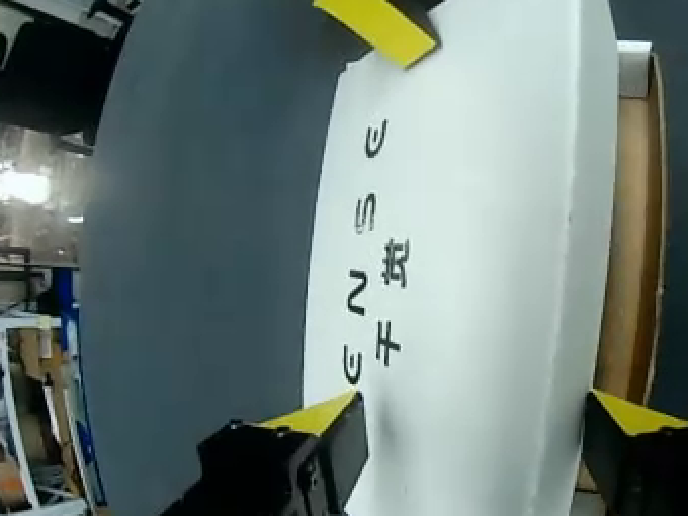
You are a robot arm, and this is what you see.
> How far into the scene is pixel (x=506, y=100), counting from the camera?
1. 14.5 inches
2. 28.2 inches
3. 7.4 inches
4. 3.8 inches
4
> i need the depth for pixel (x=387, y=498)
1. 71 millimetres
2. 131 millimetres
2
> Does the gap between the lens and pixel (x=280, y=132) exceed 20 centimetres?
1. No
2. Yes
2
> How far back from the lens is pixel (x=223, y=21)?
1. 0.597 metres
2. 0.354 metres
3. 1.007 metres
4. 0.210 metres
2
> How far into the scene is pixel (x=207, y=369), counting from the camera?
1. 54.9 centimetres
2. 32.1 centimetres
2
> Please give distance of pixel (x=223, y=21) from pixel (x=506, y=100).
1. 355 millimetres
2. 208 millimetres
1
